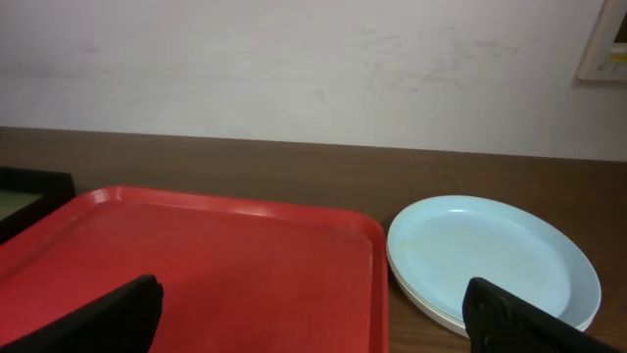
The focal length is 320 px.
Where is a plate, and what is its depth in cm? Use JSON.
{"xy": [462, 238], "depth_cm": 36.3}
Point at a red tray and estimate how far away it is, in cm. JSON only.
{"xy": [268, 269], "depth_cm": 33.1}
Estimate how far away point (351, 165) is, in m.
0.55
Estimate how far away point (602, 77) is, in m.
0.51
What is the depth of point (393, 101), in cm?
58.0
